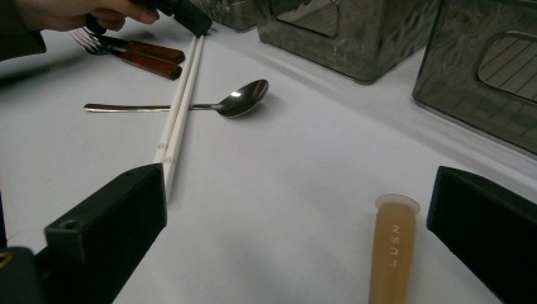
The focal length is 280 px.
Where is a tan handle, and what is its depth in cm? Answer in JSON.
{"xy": [394, 253], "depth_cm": 12.0}
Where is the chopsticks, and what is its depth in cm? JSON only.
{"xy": [180, 107], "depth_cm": 24.1}
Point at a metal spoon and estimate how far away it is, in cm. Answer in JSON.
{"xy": [245, 103], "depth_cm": 21.4}
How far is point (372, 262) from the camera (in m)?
0.124
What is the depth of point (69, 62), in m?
0.351
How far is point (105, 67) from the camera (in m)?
0.323
